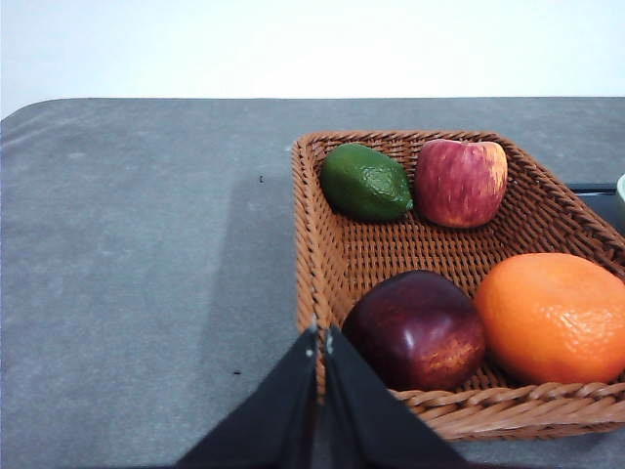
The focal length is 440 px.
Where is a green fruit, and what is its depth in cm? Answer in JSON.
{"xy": [363, 183], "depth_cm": 34.9}
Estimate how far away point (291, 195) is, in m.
0.44
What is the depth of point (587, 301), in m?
0.21
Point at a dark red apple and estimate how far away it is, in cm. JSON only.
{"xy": [415, 327], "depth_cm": 19.8}
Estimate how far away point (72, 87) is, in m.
0.67
